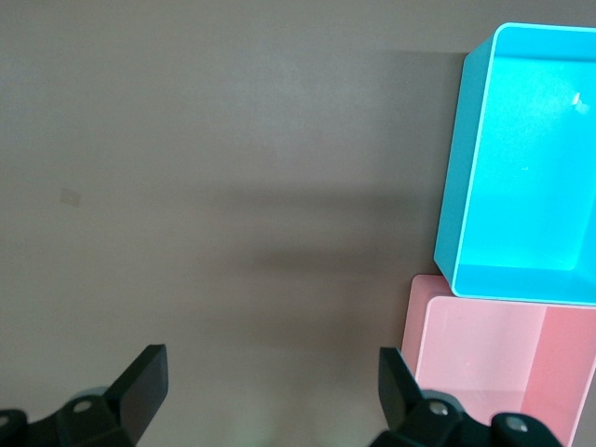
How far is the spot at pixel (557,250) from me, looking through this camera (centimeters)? 54.3 cm
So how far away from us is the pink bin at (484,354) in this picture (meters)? 0.582 m
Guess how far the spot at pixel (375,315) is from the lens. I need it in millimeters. 575 mm
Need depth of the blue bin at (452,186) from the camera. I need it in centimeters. 49.1 cm
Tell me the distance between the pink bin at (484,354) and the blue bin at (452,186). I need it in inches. 11.6 in
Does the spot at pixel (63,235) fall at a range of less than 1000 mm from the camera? yes
